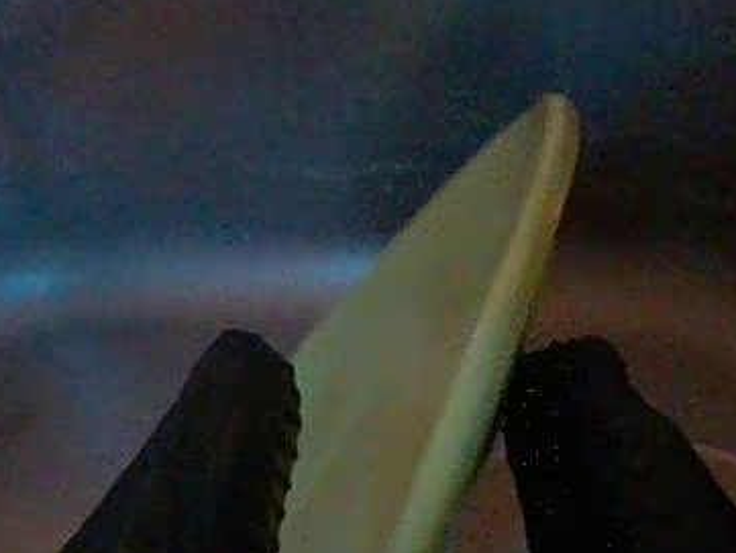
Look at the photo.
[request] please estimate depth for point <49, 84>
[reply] Seen from the camera, point <49, 84> lies at a depth of 32 cm.
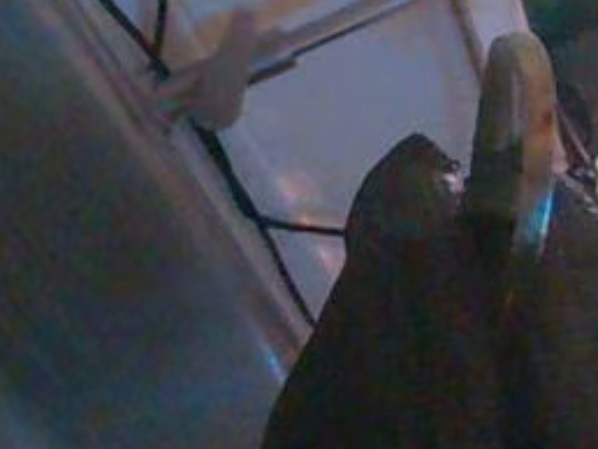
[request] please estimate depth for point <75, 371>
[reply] Seen from the camera, point <75, 371> lies at a depth of 59 cm.
